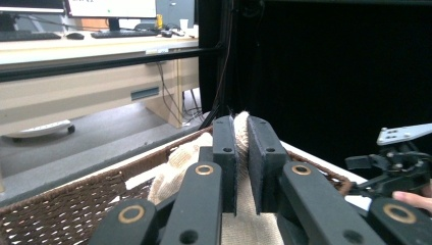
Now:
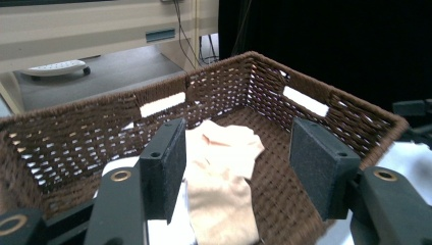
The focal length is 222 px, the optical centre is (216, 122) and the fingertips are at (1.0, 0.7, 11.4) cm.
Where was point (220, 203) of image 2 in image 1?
out of view
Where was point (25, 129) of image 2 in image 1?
[19, 216]
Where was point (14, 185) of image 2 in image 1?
out of view
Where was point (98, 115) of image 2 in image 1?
[87, 194]
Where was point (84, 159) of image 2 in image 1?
[70, 237]
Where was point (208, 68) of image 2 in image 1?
[185, 140]
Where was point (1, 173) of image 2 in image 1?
out of view
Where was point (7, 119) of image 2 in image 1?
[4, 210]
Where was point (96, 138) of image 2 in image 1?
[84, 215]
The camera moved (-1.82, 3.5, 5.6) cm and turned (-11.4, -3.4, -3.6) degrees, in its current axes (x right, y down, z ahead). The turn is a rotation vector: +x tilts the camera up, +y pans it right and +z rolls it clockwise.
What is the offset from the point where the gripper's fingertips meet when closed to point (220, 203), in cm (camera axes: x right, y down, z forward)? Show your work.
Same point in image 1: out of view, so can't triangulate
Estimated depth ≈ 27.2 cm
Right of the camera = (x - centre x) * depth / focal length = (220 - 216) * 27.2 / 222 = 0.5 cm
Down from the camera = (y - centre y) * depth / focal length = (203 - 122) * 27.2 / 222 = 9.9 cm
Offset = (right, down, depth) - fingertips = (0.5, 9.9, 27.2) - (1.0, 0.7, 11.4) = (-0.5, 9.2, 15.8) cm
Between the fingers? no
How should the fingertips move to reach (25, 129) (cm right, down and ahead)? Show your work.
Same point in image 1: (19, 216)
Lens distortion: small
Without the rotation = (19, 216) rotated by (11.4, 3.4, 3.6) degrees = (47, 154)
Shift in y = 154 - 129 = 25 px
Pixels from centre = 154 - 122 = 32 px
Depth = (focal length * move down - pixels from centre * move ahead) / shift = (222 * 3.5 - 32 * 5.6) / 25 = (777 - 179.2) / 25 = 597.8 / 25 = 23.9 cm
Right of the camera ≈ -20.8 cm
Down from the camera ≈ 0.7 cm
Offset = (right, down, depth) - fingertips = (-20.8, 0.7, 23.9) - (1.0, 0.7, 11.4) = (-21.8, 0.0, 12.5) cm
Between the fingers? no
